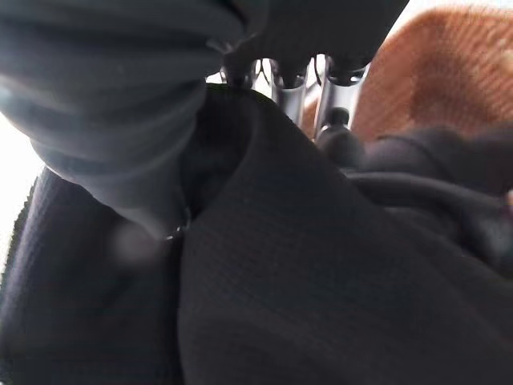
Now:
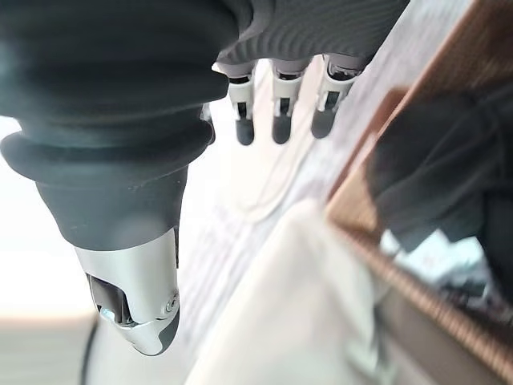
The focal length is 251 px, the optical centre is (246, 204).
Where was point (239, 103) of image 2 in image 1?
moved
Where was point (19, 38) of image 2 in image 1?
moved
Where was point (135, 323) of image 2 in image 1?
moved
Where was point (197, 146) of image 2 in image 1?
on the gripper
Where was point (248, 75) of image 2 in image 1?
on the gripper
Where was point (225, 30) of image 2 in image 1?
on the gripper
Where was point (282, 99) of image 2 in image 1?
moved
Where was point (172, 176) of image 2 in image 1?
on the gripper
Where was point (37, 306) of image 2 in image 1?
out of view
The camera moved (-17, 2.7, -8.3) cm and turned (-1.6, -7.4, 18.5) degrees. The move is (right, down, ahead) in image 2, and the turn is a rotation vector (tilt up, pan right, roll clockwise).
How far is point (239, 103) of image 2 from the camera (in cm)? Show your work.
In image 1: it moved, so can't triangulate
Estimated depth ≈ 13.4 cm
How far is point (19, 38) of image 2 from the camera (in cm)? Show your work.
In image 1: it moved, so can't triangulate
Estimated depth ≈ 3.8 cm
